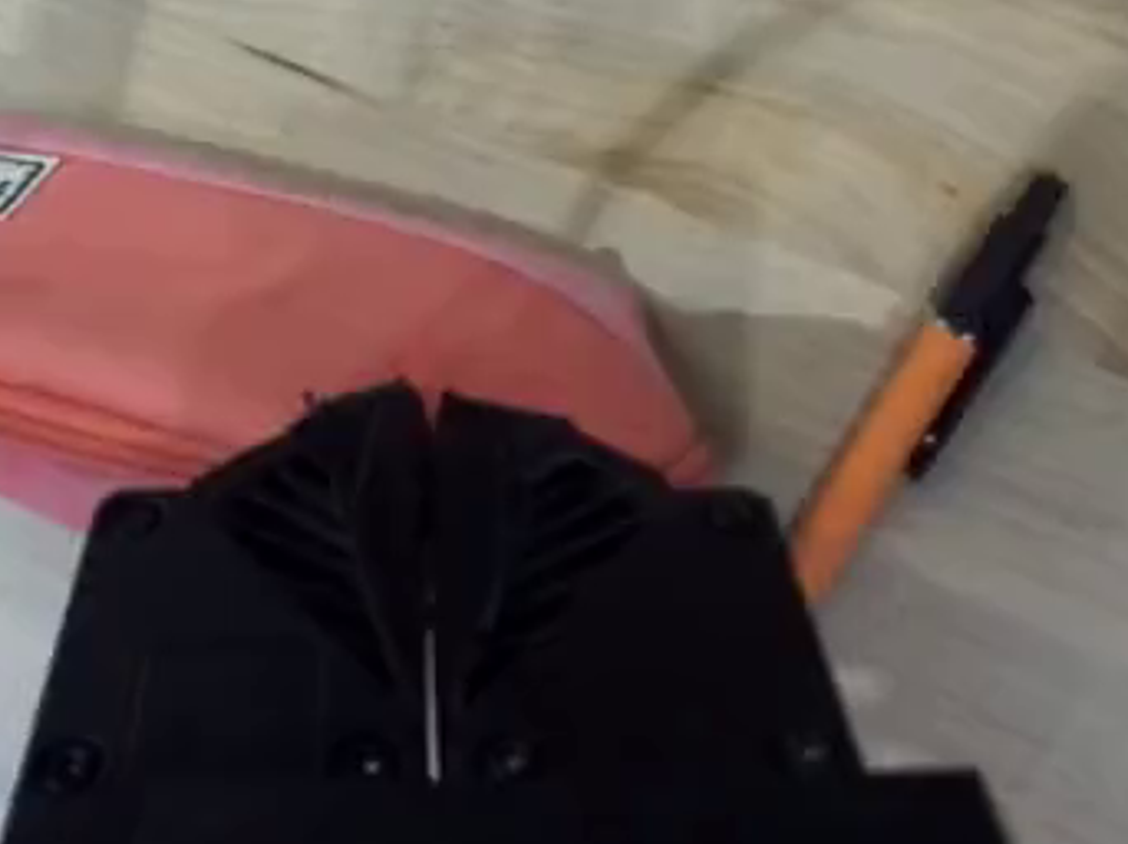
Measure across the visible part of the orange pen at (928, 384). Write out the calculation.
Actual size ≈ 1.6 cm
Edge pixels: (896, 363), (966, 408)
Size in the image = sqrt((966 - 896)^2 + (408 - 363)^2) = 83 px
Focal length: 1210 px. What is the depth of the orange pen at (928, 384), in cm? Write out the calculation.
Depth = focal length * actual size / size in the image = 1210 * 1.6 / 83 = 23.3 cm
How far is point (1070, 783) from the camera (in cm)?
24.9
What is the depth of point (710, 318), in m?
0.259
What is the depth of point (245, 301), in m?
0.230
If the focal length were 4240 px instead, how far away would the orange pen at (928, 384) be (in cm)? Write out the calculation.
Depth = focal length * actual size / size in the image = 4240 * 1.6 / 83 = 81.7 cm
